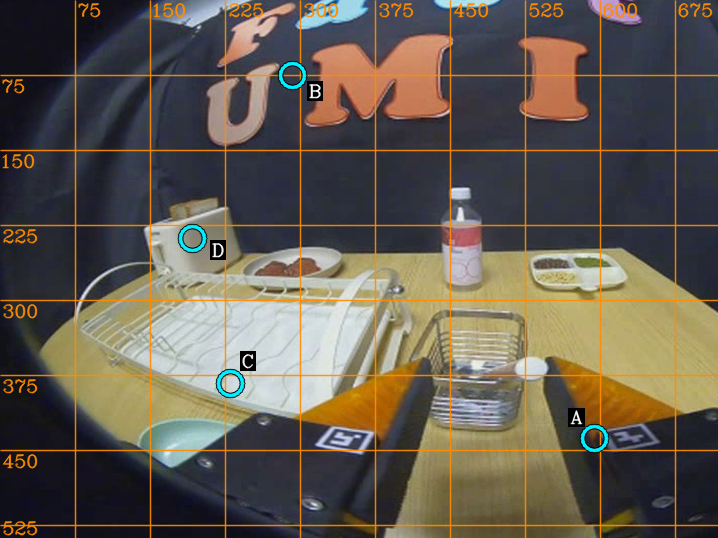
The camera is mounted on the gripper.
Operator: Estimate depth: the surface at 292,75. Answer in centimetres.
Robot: 76.9
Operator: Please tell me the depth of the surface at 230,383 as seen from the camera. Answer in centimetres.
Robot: 32.2
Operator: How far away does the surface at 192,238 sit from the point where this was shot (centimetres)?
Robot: 60.6
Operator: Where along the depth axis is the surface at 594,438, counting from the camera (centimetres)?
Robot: 6.2
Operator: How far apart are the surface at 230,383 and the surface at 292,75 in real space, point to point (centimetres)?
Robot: 85.2
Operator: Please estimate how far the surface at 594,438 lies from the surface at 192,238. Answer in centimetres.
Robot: 68.4
